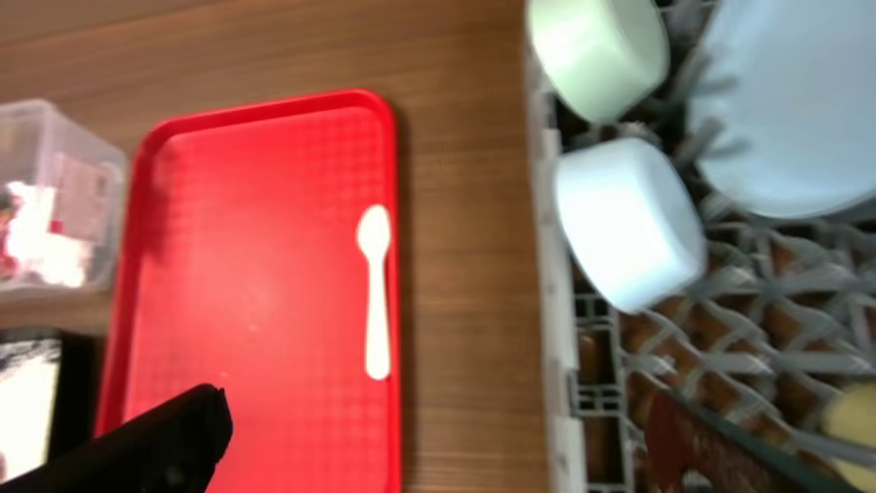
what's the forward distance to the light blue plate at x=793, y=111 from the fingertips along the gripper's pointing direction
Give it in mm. 227mm
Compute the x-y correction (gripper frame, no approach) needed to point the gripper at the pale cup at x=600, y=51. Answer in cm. right 10.8cm, up 6.7cm
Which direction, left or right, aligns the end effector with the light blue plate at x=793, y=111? right
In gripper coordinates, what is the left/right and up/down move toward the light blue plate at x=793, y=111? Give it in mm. right 233mm, up 32mm
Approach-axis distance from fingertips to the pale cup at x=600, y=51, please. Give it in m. 0.247m
